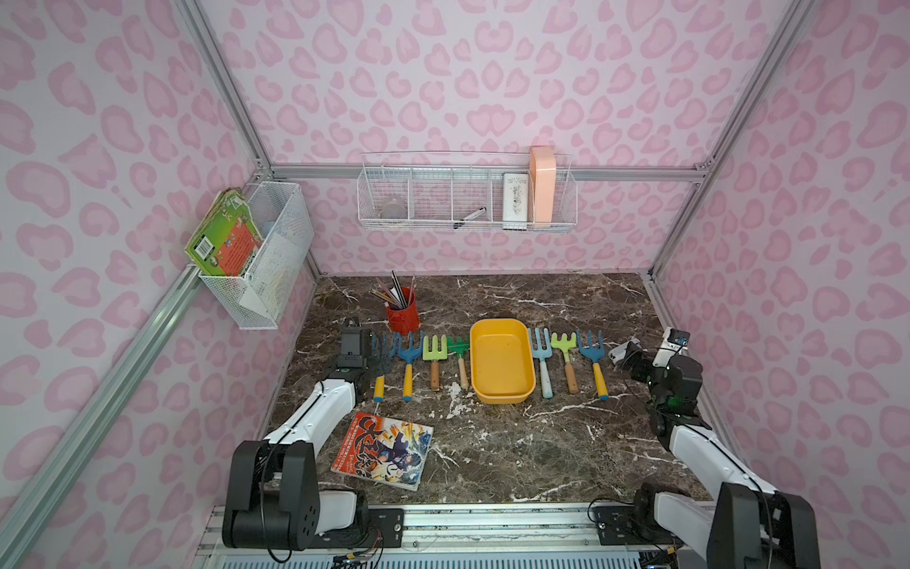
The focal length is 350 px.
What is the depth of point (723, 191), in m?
0.953
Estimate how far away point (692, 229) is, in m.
1.083
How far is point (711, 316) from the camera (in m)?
1.013
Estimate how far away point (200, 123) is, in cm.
74.6
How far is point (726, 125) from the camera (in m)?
0.891
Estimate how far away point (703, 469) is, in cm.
53.0
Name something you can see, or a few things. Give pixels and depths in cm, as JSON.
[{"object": "white papers in basket", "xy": [266, 292], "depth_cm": 83.7}, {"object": "green red book", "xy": [226, 240], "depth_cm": 73.7}, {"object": "grey round object", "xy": [393, 209], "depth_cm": 99.0}, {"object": "manga comic book", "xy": [383, 449], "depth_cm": 84.6}, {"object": "pink box", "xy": [542, 160], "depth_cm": 83.5}, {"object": "white card box", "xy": [515, 186], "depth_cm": 93.5}]
